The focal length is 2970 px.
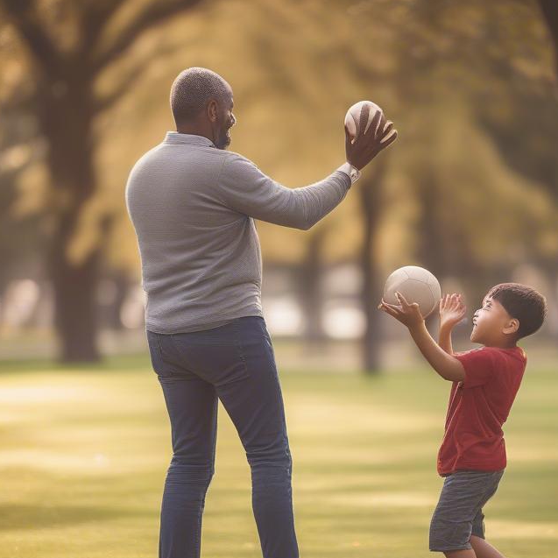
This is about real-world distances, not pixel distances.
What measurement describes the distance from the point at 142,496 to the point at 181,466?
31.8 ft

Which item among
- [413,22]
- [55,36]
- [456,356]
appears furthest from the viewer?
[55,36]

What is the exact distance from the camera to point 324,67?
54.9 m

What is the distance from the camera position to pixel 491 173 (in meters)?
60.1

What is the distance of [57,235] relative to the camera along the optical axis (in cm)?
6861

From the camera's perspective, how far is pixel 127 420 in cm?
3836

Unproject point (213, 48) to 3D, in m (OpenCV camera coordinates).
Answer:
(-1.28, -4.48, 57.80)

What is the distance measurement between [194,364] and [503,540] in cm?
560

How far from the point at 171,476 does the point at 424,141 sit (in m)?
43.7

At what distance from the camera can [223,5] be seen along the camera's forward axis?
5891 centimetres

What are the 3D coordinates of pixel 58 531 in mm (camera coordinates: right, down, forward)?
(-1413, 1615, 19002)

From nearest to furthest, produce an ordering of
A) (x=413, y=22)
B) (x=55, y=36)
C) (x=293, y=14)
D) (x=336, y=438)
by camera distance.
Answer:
1. (x=336, y=438)
2. (x=413, y=22)
3. (x=293, y=14)
4. (x=55, y=36)

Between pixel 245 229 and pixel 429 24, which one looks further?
pixel 429 24

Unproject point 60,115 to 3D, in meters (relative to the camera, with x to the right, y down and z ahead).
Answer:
(-4.93, -3.69, 67.04)

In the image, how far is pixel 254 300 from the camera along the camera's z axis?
12870 mm

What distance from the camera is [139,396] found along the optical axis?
48397 millimetres

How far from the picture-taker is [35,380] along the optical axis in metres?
58.5

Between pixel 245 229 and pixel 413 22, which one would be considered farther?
pixel 413 22

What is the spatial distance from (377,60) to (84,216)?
936 centimetres

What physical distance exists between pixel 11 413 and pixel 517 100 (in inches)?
1139

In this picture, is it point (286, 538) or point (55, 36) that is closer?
point (286, 538)

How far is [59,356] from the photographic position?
241 feet

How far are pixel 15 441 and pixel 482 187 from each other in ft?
93.5
